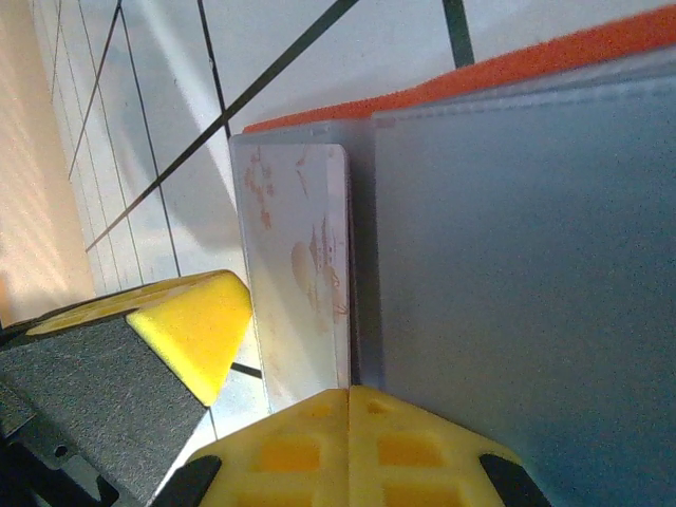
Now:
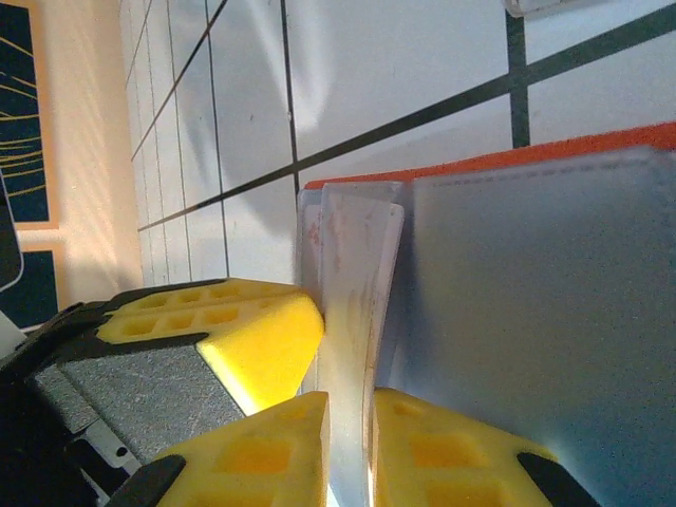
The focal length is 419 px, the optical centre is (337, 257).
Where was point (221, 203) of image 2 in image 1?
[159, 188]
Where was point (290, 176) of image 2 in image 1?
[222, 129]
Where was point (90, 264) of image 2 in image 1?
[37, 295]
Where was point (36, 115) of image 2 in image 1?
out of view
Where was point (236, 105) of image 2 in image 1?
[158, 74]
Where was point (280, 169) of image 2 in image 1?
[211, 125]
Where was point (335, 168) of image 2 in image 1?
[263, 102]
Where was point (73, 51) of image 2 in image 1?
out of view
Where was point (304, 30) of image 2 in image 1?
out of view
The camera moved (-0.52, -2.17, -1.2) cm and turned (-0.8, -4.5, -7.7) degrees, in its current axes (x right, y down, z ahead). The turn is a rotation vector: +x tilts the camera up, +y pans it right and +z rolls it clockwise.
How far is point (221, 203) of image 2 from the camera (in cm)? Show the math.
In image 1: (159, 188)
Lens distortion: small
With the camera's turn undone = (159, 188) rotated by (0.8, 4.5, 7.7) degrees = (207, 164)
Disparity in y = 164 - 203 = -39 px
Pixels from centre = 164 - 257 = -93 px
Depth = (focal length * move down - pixels from centre * move ahead) / disparity = (419 * (-2.17) - (-93) * (-1.2)) / (-39) = (-909.23 - 111.6) / (-39) = -1020.83 / (-39) = 26.2 cm
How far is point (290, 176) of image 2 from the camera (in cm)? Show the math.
In image 1: (222, 129)
Lens distortion: small
With the camera's turn undone = (222, 129) rotated by (0.8, 4.5, 7.7) degrees = (274, 113)
Disparity in y = 113 - 176 = -63 px
Pixels from centre = 113 - 257 = -144 px
Depth = (focal length * move down - pixels from centre * move ahead) / disparity = (419 * (-2.17) - (-144) * (-1.2)) / (-63) = (-909.23 - 172.8) / (-63) = -1082.03 / (-63) = 17.2 cm
